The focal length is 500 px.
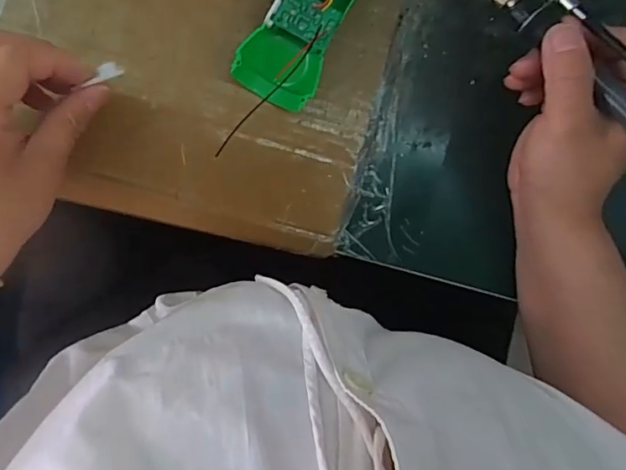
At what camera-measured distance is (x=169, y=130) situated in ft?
1.010

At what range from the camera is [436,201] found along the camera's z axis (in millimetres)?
349

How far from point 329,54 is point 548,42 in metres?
0.122

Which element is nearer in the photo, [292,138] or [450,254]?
[292,138]

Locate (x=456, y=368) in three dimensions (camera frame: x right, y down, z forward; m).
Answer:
(0.066, 0.061, 0.264)

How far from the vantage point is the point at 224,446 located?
7.79 inches

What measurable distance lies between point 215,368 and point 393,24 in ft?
0.763

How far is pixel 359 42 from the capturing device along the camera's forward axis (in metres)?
0.312

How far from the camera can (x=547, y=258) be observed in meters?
0.318

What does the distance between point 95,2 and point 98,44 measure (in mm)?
26

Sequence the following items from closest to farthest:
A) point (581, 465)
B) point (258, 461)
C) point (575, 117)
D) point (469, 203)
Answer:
point (258, 461) → point (581, 465) → point (575, 117) → point (469, 203)

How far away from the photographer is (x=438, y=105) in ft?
1.096

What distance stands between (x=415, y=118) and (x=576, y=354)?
16.5 cm

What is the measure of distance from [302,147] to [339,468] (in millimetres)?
186

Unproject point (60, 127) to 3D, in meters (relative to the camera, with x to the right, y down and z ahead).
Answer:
(-0.128, -0.055, 0.232)

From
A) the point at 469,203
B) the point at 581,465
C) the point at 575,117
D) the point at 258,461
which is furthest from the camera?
the point at 469,203

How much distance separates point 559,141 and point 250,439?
216 mm

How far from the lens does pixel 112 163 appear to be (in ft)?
0.982

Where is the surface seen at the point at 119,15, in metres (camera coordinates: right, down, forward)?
(-0.123, -0.140, 0.287)

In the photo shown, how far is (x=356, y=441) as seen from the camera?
21.0 centimetres

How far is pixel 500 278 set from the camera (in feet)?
1.186

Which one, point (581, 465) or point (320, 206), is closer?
point (581, 465)

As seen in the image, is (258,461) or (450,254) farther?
(450,254)
